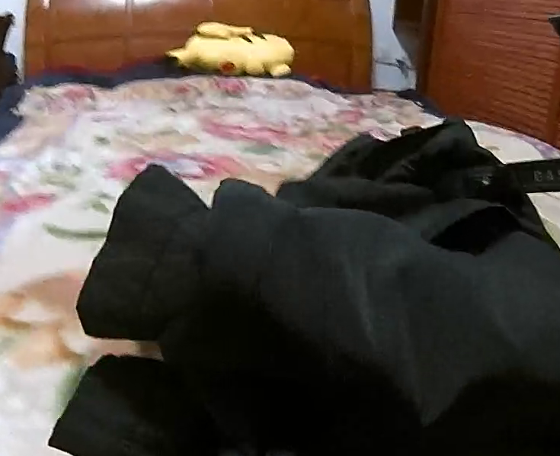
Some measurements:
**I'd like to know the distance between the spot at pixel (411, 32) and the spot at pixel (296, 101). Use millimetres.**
Around 936 mm, point to point.

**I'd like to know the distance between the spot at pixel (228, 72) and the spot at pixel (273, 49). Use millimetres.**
Around 202 mm, point to point.

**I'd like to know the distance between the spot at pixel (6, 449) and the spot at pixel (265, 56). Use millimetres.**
Around 1676 mm, point to point.

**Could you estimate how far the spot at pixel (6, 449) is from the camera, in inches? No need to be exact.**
It's 8 in away.

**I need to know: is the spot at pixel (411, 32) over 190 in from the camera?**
No.

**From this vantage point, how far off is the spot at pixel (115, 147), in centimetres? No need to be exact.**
Maybe 84 cm.

